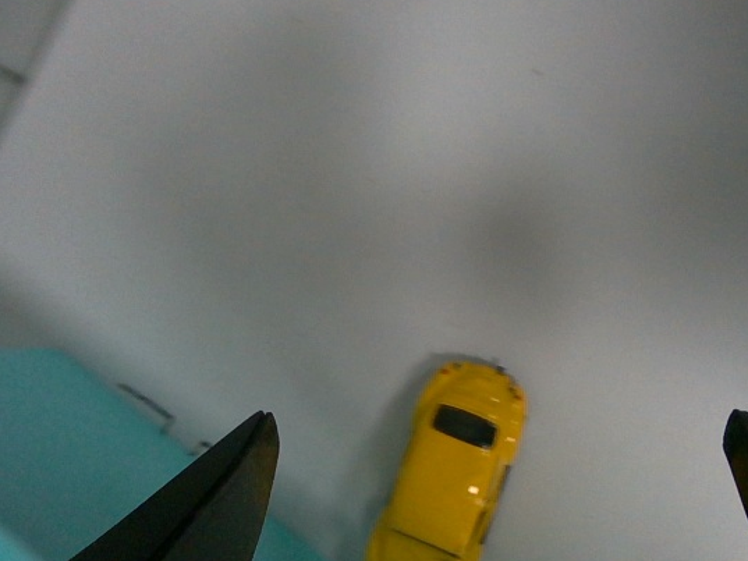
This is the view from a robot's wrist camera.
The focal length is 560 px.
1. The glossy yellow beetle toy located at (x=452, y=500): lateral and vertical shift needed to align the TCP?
0.2 in left; 3.9 in down
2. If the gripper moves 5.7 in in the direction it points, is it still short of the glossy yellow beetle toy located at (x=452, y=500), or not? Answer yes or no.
no
